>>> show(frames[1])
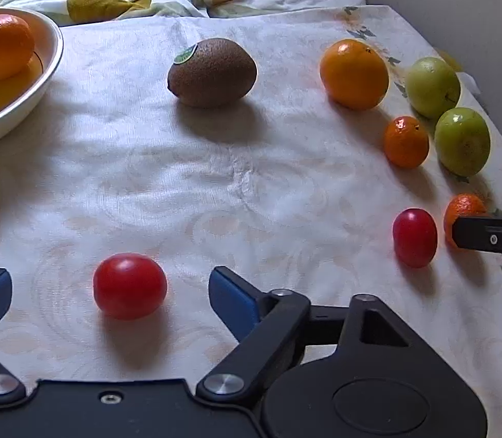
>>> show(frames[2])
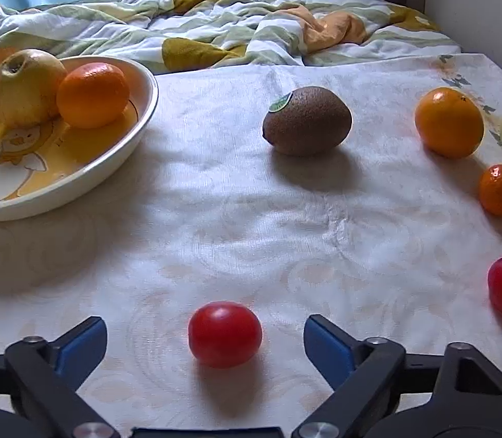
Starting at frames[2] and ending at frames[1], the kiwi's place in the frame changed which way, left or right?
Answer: left
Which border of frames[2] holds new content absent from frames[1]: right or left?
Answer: left
